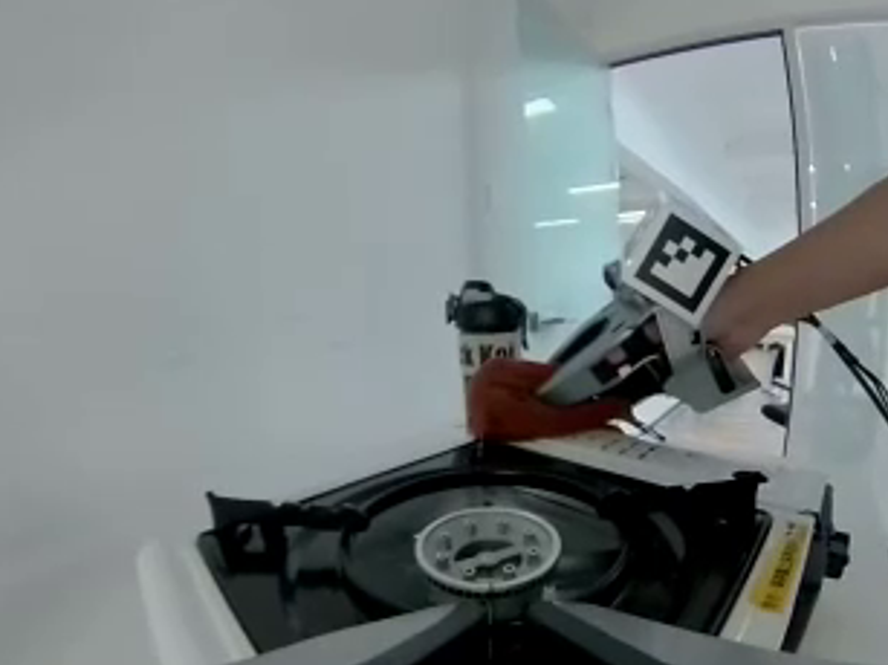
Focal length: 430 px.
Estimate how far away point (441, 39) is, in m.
1.121
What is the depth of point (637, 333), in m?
0.311
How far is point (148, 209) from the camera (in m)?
0.658
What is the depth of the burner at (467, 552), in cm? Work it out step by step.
Actual size ≈ 6.5 cm
Edges: (414, 558), (558, 544)
Size in pixels = √((558 - 414)² + (558 - 544)²) = 145 px
Depth = focal length · actual size / size in pixels = 430 · 6.5 / 145 = 19.3 cm
